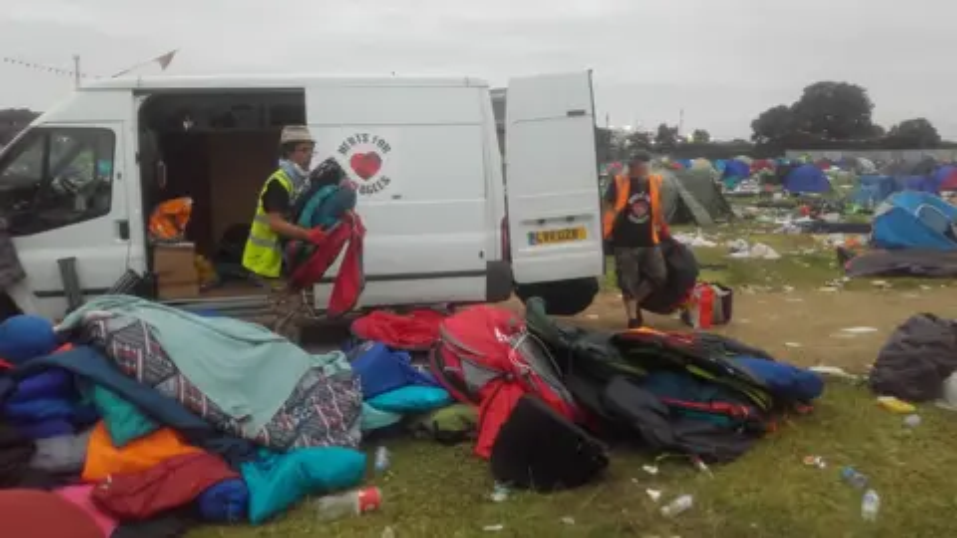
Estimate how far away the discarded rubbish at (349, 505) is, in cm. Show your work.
Edge pixels: (316, 511), (381, 496)
Physical size ≈ 32.7 cm
Size in the image = √((381 - 316)² + (511 - 496)²) = 67 px
Focal length ≈ 910 px
Distance from the camera = focal length · physical size / size in the image = 910 · 32.7 / 67 = 444.1 cm
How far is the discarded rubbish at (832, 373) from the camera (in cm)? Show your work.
Edge pixels: (809, 368), (860, 377)
Physical size ≈ 38.8 cm
Size in the image = √((860 - 809)² + (377 - 368)²) = 52 px
Distance from the camera = focal length · physical size / size in the image = 910 · 38.8 / 52 = 679.0 cm
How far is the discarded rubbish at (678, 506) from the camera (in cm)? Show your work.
Edge pixels: (662, 514), (693, 496)
Physical size ≈ 17.1 cm
Size in the image = √((693 - 662)² + (514 - 496)²) = 36 px
Distance from the camera = focal length · physical size / size in the image = 910 · 17.1 / 36 = 432.3 cm
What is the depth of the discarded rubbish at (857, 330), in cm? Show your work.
Edge pixels: (841, 330), (877, 330)
Physical size ≈ 34.8 cm
Size in the image = 877 - 841 = 36 px
Distance from the camera = focal length · physical size / size in the image = 910 · 34.8 / 36 = 879.7 cm
